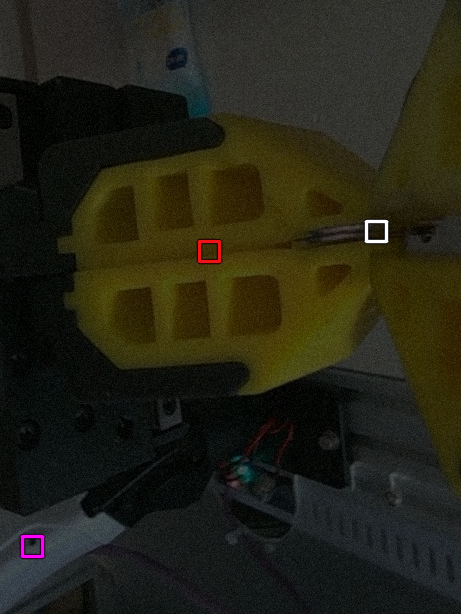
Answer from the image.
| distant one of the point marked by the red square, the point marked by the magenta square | the point marked by the magenta square |
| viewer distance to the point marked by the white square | 0.097 m |
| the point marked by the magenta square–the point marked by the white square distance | 0.331 m |
